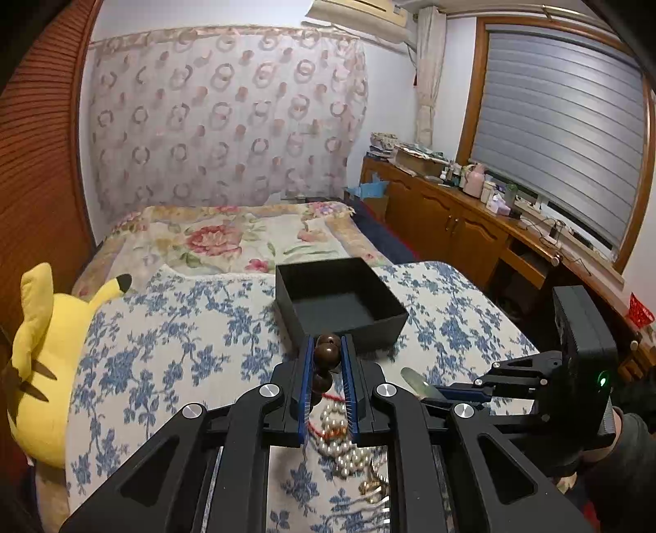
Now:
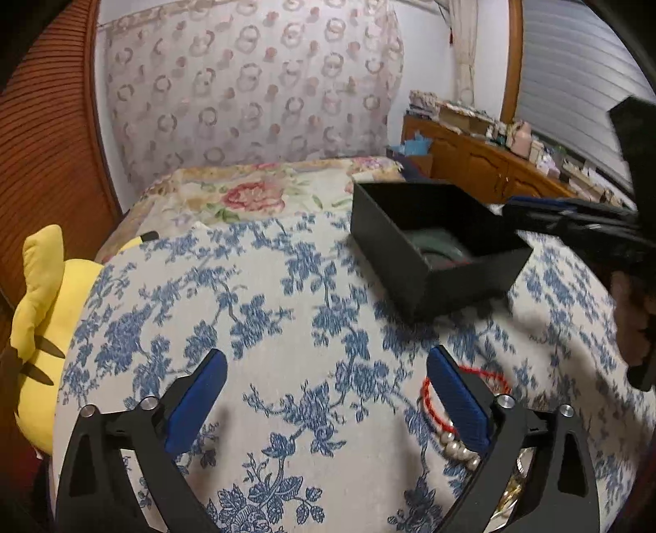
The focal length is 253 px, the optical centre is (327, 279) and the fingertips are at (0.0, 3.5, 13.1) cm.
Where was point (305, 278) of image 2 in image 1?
[239, 335]
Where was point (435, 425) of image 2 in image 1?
[313, 433]
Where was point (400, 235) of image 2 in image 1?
[294, 313]
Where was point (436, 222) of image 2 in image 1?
[347, 288]
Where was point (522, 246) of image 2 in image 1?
[402, 312]
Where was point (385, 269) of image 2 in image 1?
[291, 331]
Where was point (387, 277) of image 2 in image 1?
[292, 336]
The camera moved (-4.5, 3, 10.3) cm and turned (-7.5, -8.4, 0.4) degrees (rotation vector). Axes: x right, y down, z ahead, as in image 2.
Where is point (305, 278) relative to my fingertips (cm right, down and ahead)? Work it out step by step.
Same point in image 1: (239, 335)
Lens distortion: too large to triangulate
Estimated depth ≈ 21.1 cm
Right of the camera = (x - centre x) × depth / focal length = (305 - 327) × 21.1 / 253 = -1.8 cm
Down from the camera = (y - centre y) × depth / focal length = (278 - 279) × 21.1 / 253 = -0.1 cm
From the fingertips = (right, down, depth) - fingertips = (-1.8, -0.1, 21.1) - (0.0, 3.5, 13.1) = (-1.8, -3.6, 8.0) cm
Between the fingers? no
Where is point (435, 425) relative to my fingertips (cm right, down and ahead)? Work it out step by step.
Same point in image 1: (313, 433)
Lens distortion: too large to triangulate
Estimated depth ≈ 12.4 cm
Right of the camera ≈ 6.5 cm
Down from the camera ≈ 8.8 cm
From the fingertips = (right, down, depth) - fingertips = (6.5, 8.8, 12.4) - (0.0, 3.5, 13.1) = (6.5, 5.3, -0.7) cm
Between the fingers? no
